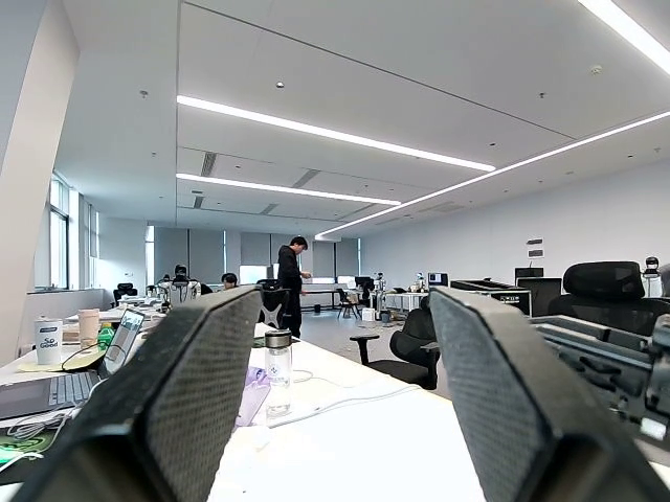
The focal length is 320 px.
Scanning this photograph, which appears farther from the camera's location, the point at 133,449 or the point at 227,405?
the point at 227,405

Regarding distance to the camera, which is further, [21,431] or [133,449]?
[21,431]

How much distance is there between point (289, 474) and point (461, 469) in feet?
0.893

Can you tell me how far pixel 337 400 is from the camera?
0.801 metres

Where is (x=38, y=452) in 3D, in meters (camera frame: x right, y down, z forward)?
(-0.544, 0.321, 0.555)

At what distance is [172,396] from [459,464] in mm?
585

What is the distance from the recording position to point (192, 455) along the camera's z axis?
6.2 cm

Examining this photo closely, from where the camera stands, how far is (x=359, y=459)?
0.537 m

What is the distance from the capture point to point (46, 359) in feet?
3.912

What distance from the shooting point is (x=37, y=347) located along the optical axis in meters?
1.192

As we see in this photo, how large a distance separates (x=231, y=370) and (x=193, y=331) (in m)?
0.021

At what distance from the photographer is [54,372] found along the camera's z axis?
42.56 inches

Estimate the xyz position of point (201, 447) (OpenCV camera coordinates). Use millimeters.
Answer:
(-29, 36, 66)

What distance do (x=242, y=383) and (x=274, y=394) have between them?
699 mm

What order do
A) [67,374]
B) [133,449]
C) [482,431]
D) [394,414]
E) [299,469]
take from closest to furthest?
1. [133,449]
2. [482,431]
3. [299,469]
4. [394,414]
5. [67,374]

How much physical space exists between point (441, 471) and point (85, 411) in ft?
1.870

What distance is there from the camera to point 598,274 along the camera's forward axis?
1348mm

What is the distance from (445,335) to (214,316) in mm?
60

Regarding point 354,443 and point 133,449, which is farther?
point 354,443

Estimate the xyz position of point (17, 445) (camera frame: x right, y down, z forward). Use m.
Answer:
(-0.611, 0.323, 0.579)

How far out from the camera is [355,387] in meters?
0.887

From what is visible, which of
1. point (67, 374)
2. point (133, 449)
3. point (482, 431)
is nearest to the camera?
point (133, 449)

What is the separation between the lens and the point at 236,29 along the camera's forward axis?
2101 millimetres
